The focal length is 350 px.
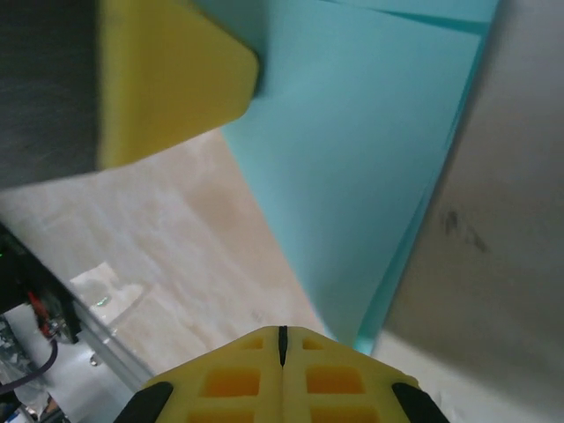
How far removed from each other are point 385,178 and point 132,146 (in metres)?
0.054

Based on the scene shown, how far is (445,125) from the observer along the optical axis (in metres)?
0.066

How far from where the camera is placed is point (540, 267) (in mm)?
66

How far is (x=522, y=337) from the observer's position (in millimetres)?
74

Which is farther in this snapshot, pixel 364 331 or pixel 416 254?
pixel 364 331

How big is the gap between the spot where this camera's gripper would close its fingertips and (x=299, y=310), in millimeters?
23

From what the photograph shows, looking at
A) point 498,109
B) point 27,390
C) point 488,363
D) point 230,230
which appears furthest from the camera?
point 27,390

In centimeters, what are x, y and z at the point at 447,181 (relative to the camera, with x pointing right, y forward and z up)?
(3.4, 7.0, 0.7)

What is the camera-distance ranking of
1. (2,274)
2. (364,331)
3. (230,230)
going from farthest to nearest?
(2,274), (230,230), (364,331)

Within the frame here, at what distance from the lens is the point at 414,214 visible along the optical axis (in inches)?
3.05

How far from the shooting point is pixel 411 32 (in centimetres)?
6.4

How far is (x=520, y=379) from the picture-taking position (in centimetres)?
7.8

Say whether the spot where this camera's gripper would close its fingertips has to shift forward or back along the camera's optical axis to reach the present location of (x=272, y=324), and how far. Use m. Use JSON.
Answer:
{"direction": "forward", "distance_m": 0.035}

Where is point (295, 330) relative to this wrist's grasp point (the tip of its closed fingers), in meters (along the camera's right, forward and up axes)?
(0.003, -0.006, 0.006)

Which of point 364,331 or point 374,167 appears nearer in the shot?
point 374,167

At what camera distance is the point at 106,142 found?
63 mm

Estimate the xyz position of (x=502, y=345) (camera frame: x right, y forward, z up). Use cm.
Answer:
(4.9, 7.7, -2.9)

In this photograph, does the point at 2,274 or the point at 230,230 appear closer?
the point at 230,230

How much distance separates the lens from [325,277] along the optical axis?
0.335 feet

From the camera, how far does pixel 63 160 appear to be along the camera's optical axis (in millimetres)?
63

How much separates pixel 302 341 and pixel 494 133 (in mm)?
59

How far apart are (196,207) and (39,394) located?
843 millimetres

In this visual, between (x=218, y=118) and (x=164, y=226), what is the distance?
82 millimetres

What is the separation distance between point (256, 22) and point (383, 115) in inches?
1.52

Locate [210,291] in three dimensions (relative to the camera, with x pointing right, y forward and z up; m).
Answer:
(-0.031, 0.147, -0.032)

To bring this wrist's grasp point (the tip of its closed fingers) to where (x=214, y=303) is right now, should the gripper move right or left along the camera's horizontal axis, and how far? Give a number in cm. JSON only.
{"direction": "left", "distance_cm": 3.0}

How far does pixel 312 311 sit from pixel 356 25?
81mm
